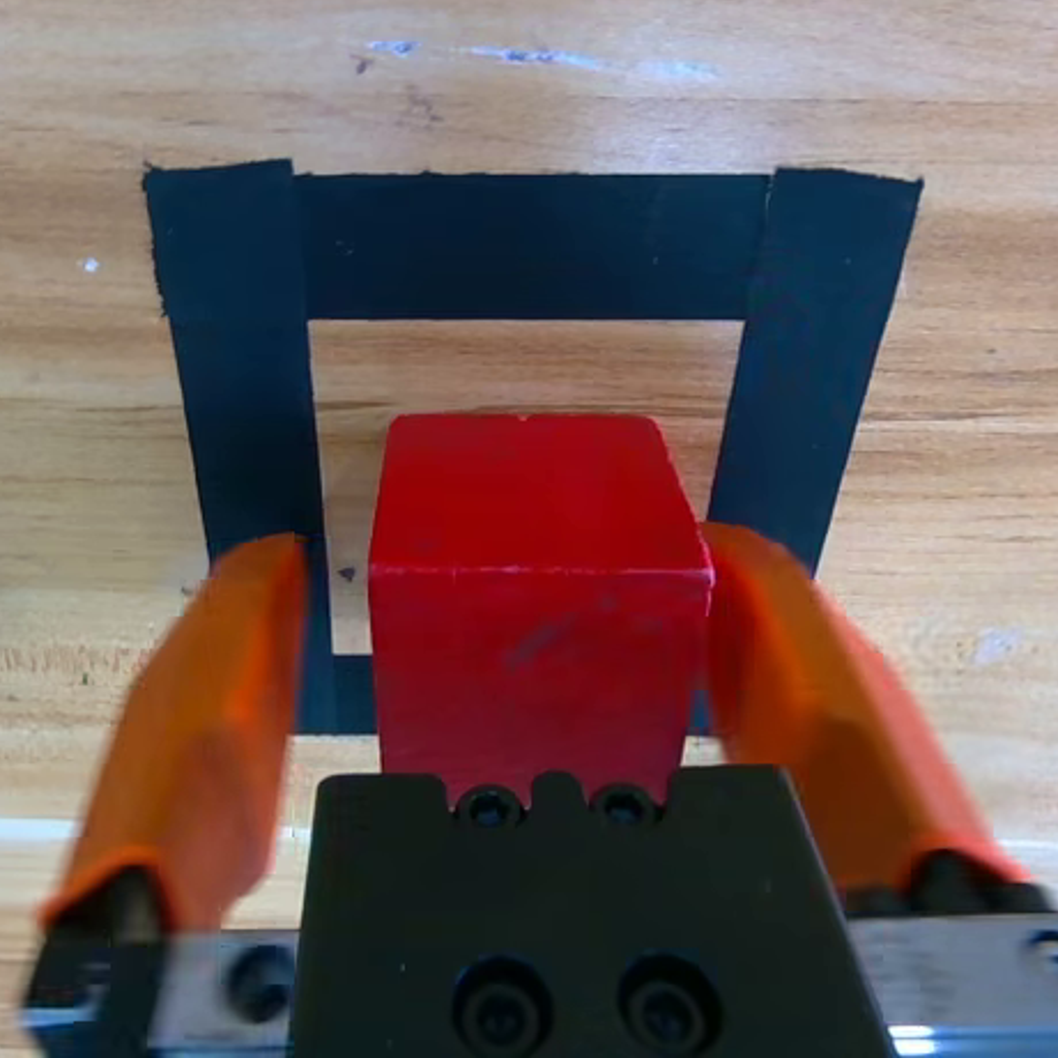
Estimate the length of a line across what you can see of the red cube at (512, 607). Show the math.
Real size: about 3.9 cm
Endpoints: (371, 607), (709, 607)
Size in pixels = 709 - 371 = 338 px
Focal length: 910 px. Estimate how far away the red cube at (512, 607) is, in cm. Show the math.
Depth = focal length * real size / size in pixels = 910 * 3.9 / 338 = 10.5 cm
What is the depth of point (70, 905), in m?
0.085
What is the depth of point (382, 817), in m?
0.075
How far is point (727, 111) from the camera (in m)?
0.114
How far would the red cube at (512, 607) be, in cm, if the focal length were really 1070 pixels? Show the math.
Depth = focal length * real size / size in pixels = 1070 * 3.9 / 338 = 12.3 cm
